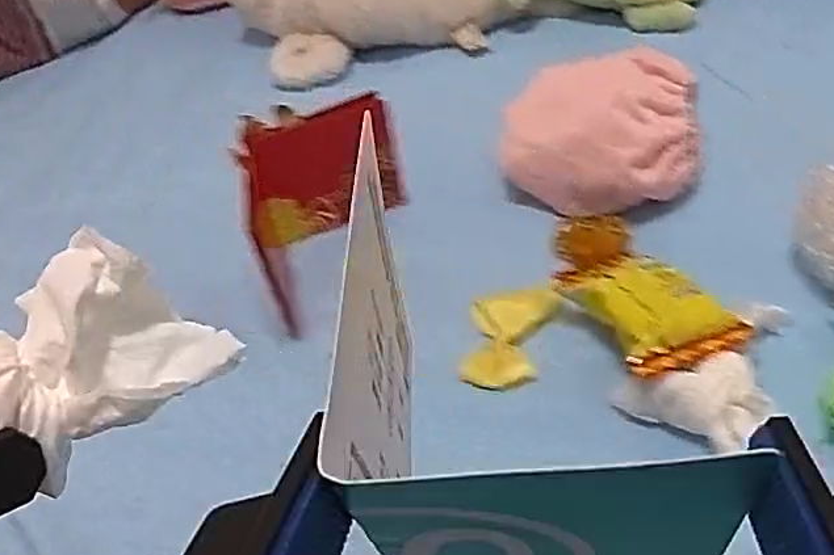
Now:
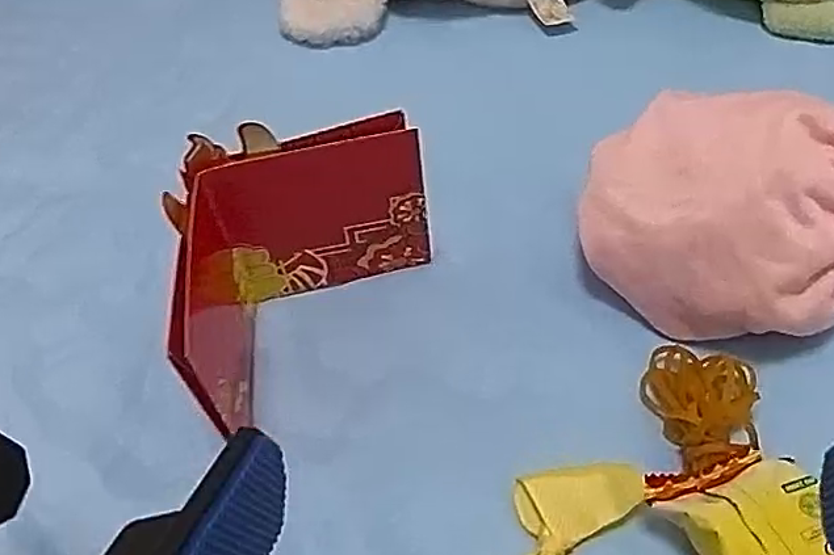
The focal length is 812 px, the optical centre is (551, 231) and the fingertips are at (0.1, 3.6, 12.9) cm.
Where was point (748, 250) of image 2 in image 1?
[605, 143]
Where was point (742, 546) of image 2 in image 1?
[618, 297]
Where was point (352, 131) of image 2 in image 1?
[346, 106]
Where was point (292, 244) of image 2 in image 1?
[312, 194]
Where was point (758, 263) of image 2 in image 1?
[613, 150]
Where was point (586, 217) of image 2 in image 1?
[503, 150]
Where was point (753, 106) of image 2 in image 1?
[601, 61]
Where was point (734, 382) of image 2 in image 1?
[611, 226]
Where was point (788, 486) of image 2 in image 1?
[646, 266]
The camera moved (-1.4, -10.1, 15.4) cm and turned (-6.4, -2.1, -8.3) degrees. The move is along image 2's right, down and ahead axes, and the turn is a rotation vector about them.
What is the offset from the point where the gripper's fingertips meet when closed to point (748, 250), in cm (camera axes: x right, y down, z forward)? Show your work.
Same point in image 1: (605, 143)
Lens distortion: small
Corrected for the turn = (605, 143) rotated by (6.4, 2.1, 8.3) degrees = (655, 61)
Parallax in y = 61 - 250 = -189 px
Pixels from centre = 61 - 231 = -170 px
Depth = (focal length · move down - pixels from centre · move ahead) / parallax = (812 · (-10.1) - (-170) · 15.4) / (-189) = (-8201.2 - (-2618)) / (-189) = -5583.2 / (-189) = 29.5 cm
Right of the camera = (x - centre x) · depth / focal length = (748 - 551) · 29.5 / 812 = 7.2 cm
Down from the camera = (y - centre y) · depth / focal length = (250 - 231) · 29.5 / 812 = 0.7 cm
From the fingertips = (right, down, depth) - fingertips = (7.2, 0.7, 29.5) - (0.1, 3.6, 12.9) = (7.1, -2.9, 16.6) cm
Between the fingers? no
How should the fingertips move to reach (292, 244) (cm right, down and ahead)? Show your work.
Same point in image 1: (312, 194)
Lens distortion: small
Corrected for the turn = (312, 194) rotated by (6.4, 2.1, 8.3) degrees = (355, 71)
Parallax in y = 71 - 244 = -173 px
Pixels from centre = 71 - 231 = -160 px
Depth = (focal length · move down - pixels from centre · move ahead) / parallax = (812 · (-10.1) - (-160) · 15.4) / (-173) = (-8201.2 - (-2464)) / (-173) = -5737.2 / (-173) = 33.2 cm
Right of the camera ≈ -11.0 cm
Down from the camera ≈ 0.5 cm
From the fingertips = (right, down, depth) - fingertips = (-11.0, 0.5, 33.2) - (0.1, 3.6, 12.9) = (-11.1, -3.1, 20.3) cm
Between the fingers? no
